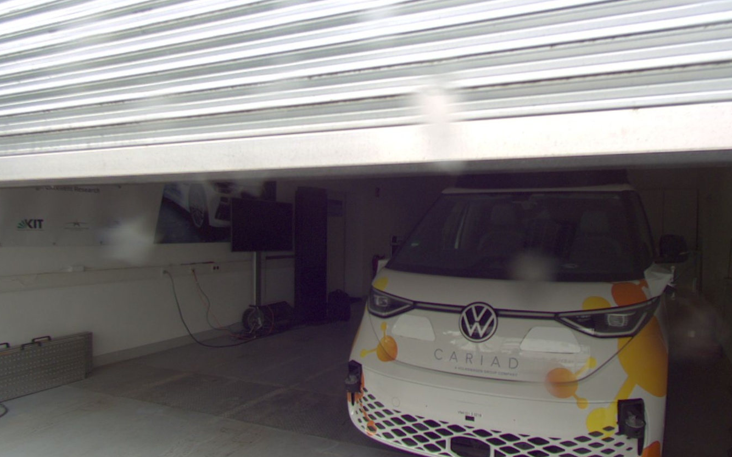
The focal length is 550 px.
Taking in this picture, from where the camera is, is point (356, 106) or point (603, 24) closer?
point (603, 24)

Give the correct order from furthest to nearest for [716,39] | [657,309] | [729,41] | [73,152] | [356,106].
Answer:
[657,309]
[73,152]
[356,106]
[716,39]
[729,41]

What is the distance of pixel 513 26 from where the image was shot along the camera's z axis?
1448 mm

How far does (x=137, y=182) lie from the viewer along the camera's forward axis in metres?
2.15

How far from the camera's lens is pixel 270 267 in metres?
8.32

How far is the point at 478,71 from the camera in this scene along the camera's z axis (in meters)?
1.39

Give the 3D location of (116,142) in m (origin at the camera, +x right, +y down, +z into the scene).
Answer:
(-0.91, -0.31, 2.05)

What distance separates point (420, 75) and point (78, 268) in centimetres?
524

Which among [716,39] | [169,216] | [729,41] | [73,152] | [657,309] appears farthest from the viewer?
[657,309]

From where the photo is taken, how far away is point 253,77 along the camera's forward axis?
196cm

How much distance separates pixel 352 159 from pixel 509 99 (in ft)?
2.13

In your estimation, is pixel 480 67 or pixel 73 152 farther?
pixel 73 152

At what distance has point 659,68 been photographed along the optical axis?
4.06 feet

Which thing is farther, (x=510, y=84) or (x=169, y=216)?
(x=169, y=216)

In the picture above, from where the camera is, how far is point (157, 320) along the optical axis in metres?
6.57

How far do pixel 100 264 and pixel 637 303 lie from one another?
5.25 m

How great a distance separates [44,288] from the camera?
5.33 metres

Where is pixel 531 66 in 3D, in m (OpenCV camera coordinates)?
(0.41, -0.39, 1.35)

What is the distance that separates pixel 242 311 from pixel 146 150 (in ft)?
19.6

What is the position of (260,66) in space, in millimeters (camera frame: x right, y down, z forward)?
(-338, -505, 1786)

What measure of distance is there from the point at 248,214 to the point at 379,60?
729mm

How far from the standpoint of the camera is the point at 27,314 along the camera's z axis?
5257 millimetres

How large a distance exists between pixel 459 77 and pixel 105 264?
5.51 m
